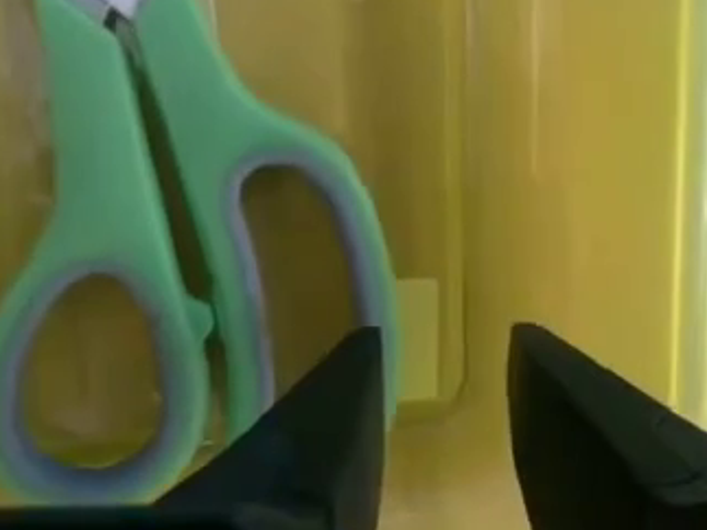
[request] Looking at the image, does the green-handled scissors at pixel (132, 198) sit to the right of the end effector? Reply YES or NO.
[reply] NO
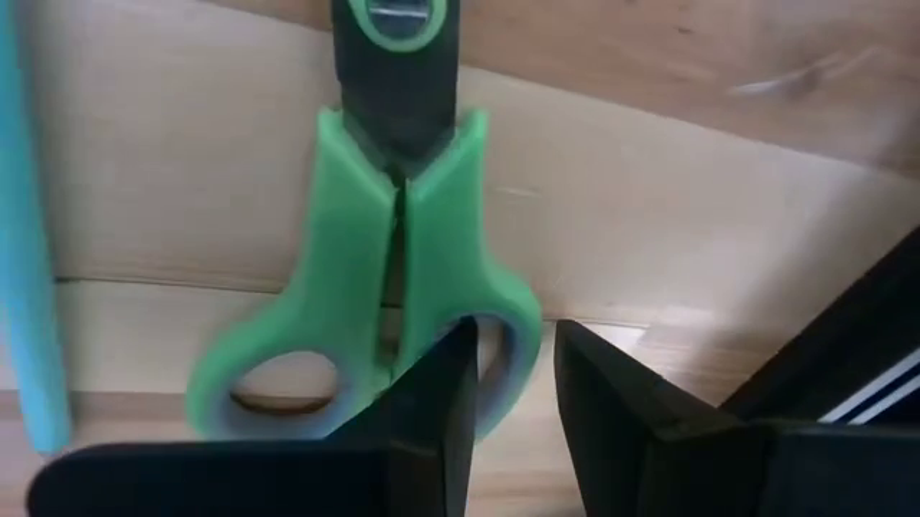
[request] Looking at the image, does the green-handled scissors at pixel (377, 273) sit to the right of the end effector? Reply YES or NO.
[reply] NO
